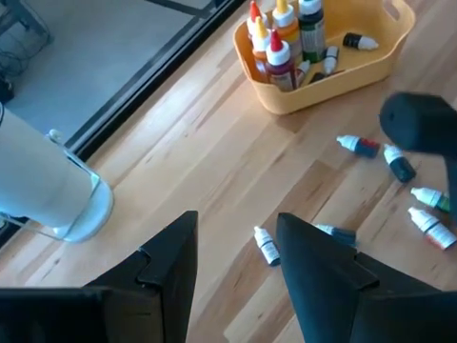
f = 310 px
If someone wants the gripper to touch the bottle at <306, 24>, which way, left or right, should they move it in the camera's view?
Right.
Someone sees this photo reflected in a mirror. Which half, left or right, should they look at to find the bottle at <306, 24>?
Left.
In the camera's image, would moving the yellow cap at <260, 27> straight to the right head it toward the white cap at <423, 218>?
Yes.
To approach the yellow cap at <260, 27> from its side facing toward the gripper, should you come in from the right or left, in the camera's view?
Left.
